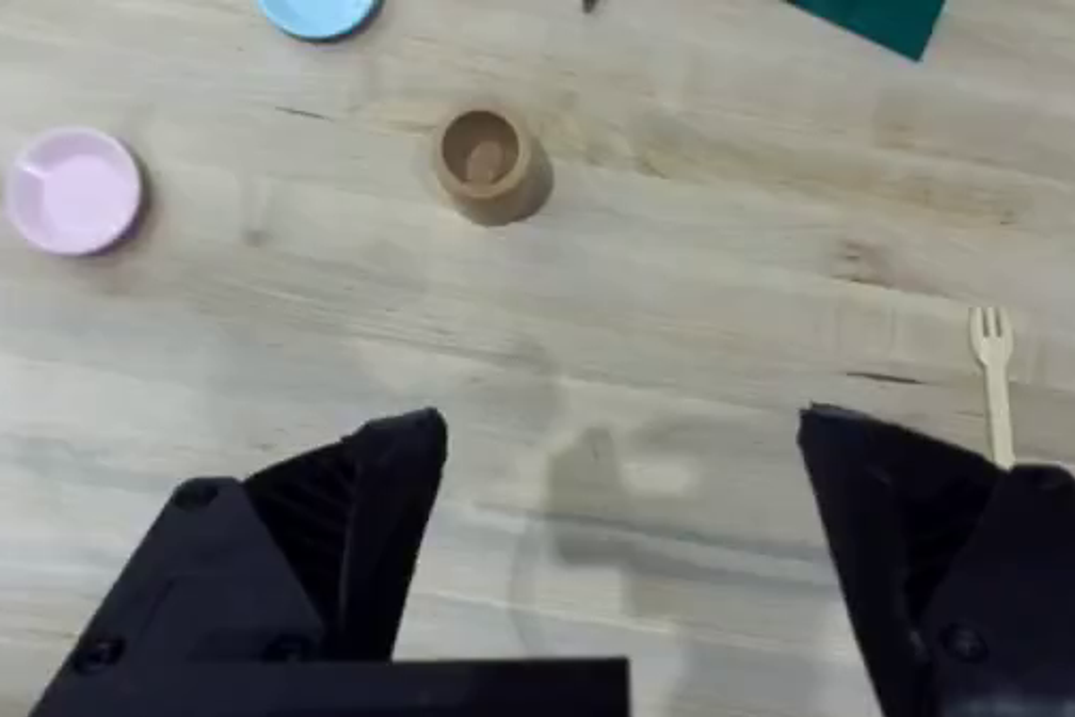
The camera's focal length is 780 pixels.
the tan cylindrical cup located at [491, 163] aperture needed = 58 millimetres
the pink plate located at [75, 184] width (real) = 80 millimetres
